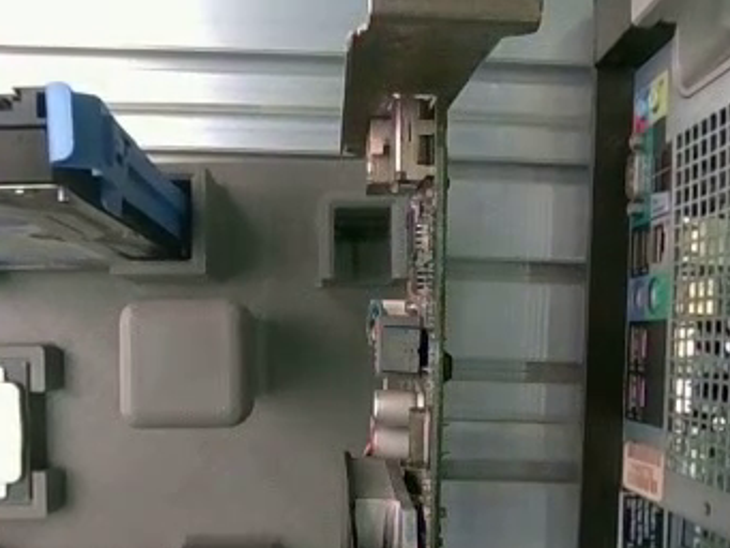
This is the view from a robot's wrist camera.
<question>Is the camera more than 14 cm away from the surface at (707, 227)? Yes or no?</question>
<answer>Yes.</answer>
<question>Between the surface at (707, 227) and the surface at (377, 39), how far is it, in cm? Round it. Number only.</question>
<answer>17</answer>
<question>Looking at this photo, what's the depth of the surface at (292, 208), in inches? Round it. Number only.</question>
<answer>13</answer>
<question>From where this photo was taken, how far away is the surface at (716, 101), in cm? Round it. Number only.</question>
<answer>26</answer>
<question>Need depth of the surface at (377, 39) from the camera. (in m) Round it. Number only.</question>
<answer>0.12</answer>
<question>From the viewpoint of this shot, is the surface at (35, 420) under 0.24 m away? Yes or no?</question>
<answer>No.</answer>
